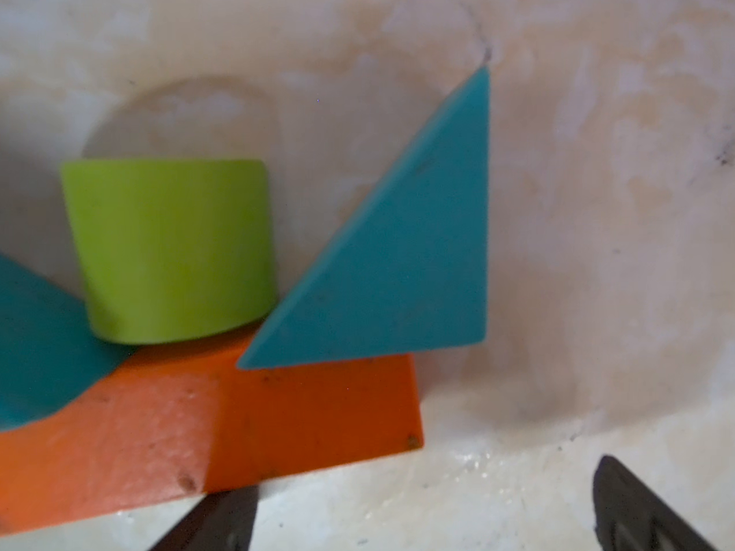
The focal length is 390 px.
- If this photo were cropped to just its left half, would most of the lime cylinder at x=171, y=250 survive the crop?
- yes
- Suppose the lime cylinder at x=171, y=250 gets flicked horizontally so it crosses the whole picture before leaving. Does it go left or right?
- right
